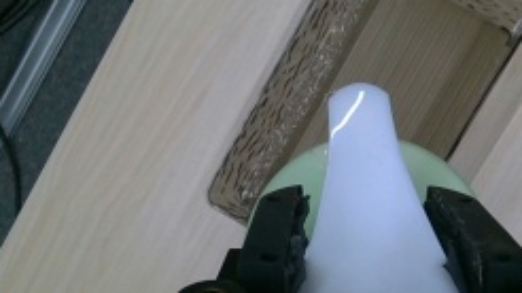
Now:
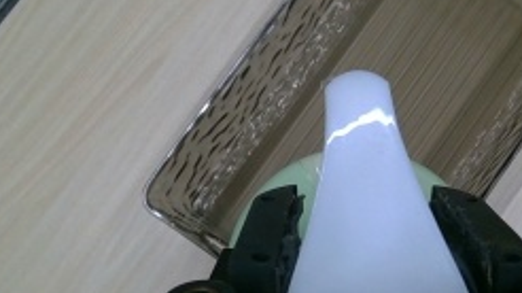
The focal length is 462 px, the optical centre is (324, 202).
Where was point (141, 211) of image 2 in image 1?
[204, 206]
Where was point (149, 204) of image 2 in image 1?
[210, 201]
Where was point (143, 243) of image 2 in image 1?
[210, 225]
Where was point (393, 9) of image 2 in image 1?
[376, 29]
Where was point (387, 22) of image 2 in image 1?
[371, 40]
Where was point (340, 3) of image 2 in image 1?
[334, 29]
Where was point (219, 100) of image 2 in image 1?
[250, 123]
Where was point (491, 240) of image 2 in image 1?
on the gripper
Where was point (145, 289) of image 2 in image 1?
[215, 258]
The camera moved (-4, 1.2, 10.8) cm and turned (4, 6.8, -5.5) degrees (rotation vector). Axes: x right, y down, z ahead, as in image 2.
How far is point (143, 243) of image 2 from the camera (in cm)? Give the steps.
In image 1: (210, 225)
Lens distortion: small
With the camera's turn undone = (210, 225) rotated by (-4, -6.8, 5.5) degrees = (146, 245)
Shift in x = 146 - 143 = 3 px, too small to triangulate
Depth by eye: about 33.0 cm
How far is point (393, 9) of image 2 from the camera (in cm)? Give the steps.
In image 1: (376, 29)
Lens distortion: small
With the camera's turn undone = (376, 29) rotated by (-4, -6.8, 5.5) degrees = (335, 69)
Shift in y = 69 - 9 = 60 px
Pixels from centre = 69 - 202 = -133 px
Depth = (focal length * move down - pixels from centre * move ahead) / shift = (462 * 1.2 - (-133) * 10.8) / 60 = (554.4 - (-1436.4)) / 60 = 1990.8 / 60 = 33.2 cm
